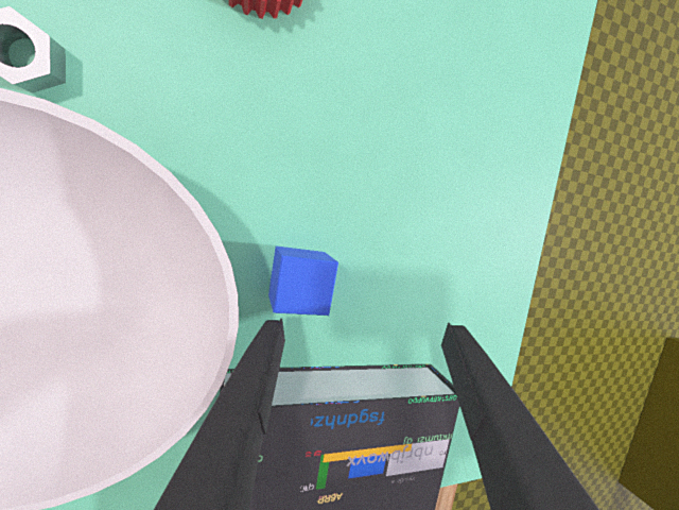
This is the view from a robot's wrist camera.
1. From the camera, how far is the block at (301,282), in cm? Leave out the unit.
12.6
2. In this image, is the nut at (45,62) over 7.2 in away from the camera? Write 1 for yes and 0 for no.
0
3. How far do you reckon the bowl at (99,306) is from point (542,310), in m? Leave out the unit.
1.505
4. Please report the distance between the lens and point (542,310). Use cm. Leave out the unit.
127.9
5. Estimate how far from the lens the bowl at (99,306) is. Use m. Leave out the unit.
0.123
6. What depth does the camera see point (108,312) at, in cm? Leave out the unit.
12.5
